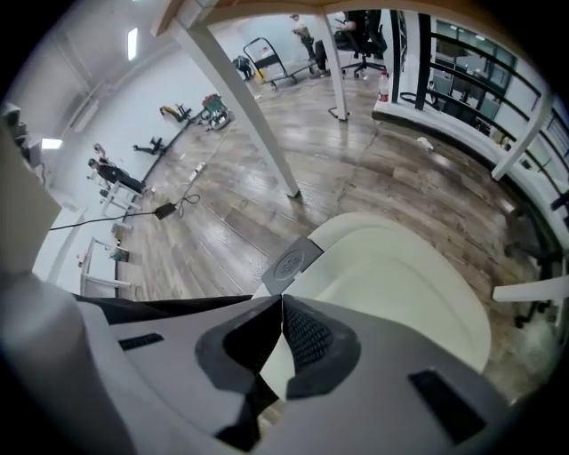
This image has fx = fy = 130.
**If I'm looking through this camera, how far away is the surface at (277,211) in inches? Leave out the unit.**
25.9

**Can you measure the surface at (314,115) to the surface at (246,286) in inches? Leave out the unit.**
50.5

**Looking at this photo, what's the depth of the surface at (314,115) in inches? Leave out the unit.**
34.1

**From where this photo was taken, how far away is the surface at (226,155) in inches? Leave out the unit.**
42.8

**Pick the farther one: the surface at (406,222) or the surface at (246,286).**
surface at (246,286)

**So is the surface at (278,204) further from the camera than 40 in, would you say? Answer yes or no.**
no

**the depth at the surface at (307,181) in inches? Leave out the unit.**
25.8

